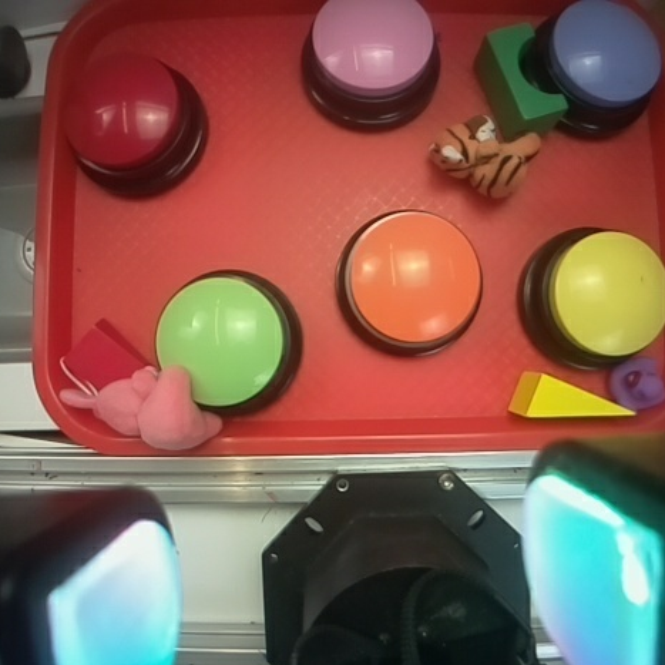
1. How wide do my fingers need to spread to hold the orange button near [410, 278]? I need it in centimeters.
It measures about 8.2 cm.
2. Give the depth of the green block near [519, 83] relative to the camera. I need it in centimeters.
The depth is 26.8 cm.
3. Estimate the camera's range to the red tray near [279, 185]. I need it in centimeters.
Depth: 29.6 cm.
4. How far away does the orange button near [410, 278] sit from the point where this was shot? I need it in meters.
0.268 m, roughly.
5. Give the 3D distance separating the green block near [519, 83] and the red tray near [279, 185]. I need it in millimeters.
My estimate is 156 mm.
